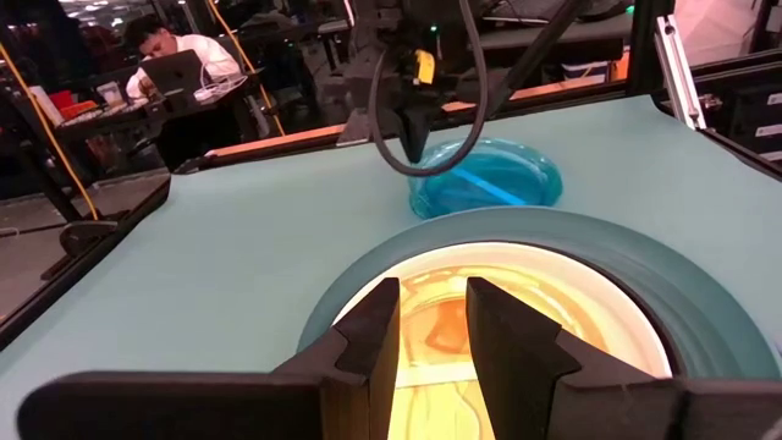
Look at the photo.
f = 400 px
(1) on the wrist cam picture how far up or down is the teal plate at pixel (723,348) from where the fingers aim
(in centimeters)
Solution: 7.9 down
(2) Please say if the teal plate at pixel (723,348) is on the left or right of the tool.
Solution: right
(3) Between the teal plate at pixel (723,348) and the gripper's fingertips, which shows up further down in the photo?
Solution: the teal plate at pixel (723,348)
